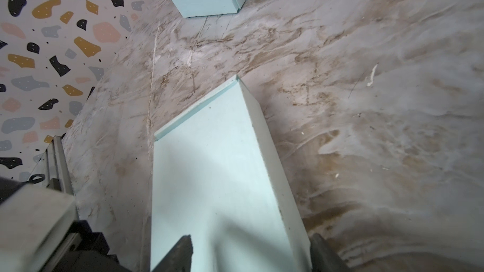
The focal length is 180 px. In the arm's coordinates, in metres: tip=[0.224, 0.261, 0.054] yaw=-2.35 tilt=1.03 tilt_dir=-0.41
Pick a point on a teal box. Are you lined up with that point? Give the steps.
Teal box: at (197, 0)
Spot straight below the gripper: (249, 244)
Error right in the image ≈ -0.096 m
Error up in the image ≈ 0.314 m
Image right, in the arm's axes = (cos(yaw), sin(yaw)) = (cos(-2.35), sin(-2.35)) = (-0.703, -0.711)
Image up, in the arm's axes = (-sin(yaw), cos(yaw)) = (0.711, -0.703)
Move = error right · image right + error up · image up = -0.096 · (-0.703, -0.711) + 0.314 · (0.711, -0.703) = (0.291, -0.152) m
Goal = tip + move = (0.224, 0.261) + (0.291, -0.152) = (0.515, 0.109) m
Distance to move = √(0.291² + (-0.152)²) = 0.328 m
Lined up (within 0.02 m)? 0.328 ≥ 0.02, so no
